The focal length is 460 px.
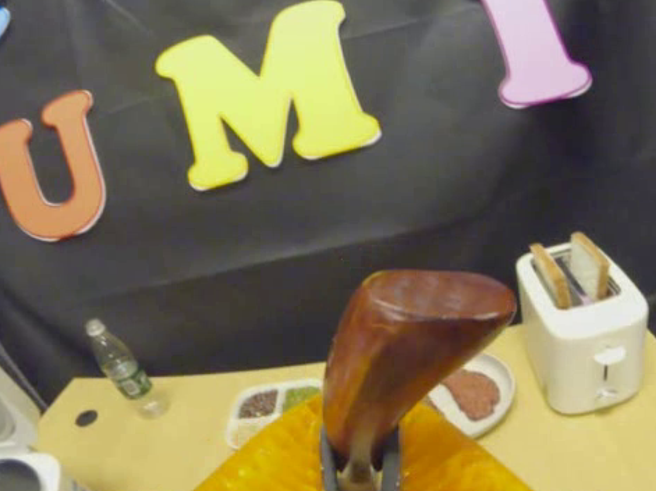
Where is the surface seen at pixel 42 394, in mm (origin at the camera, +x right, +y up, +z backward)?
(-727, -437, -901)

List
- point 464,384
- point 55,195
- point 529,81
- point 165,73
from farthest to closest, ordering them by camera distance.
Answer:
point 55,195
point 165,73
point 529,81
point 464,384

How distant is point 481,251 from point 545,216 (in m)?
0.136

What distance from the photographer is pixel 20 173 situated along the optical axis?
76.3 cm

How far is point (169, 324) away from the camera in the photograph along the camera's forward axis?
2.795ft

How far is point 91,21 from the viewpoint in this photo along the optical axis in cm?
67.2

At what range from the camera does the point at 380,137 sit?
27.97 inches

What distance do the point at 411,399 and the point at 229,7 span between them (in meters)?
0.790

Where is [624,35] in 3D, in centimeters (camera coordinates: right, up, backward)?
(53.4, 42.6, -58.8)

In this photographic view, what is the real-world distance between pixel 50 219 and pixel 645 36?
1.241 metres

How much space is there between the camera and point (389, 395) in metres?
0.089

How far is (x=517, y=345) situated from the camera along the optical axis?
0.618 m

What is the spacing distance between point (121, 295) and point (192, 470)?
448 millimetres

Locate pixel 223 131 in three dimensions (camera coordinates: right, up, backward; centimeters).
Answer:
(-18.3, 22.2, -73.7)

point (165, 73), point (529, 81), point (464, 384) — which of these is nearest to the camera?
point (464, 384)

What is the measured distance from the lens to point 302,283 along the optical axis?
0.796m

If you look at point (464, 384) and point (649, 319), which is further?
point (649, 319)

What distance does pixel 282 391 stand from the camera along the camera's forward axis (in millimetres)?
677

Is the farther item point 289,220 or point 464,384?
point 289,220

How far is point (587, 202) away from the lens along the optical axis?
27.63 inches

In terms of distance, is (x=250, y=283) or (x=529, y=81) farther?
(x=250, y=283)

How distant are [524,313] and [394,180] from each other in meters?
0.322

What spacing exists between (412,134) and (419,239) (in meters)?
0.203
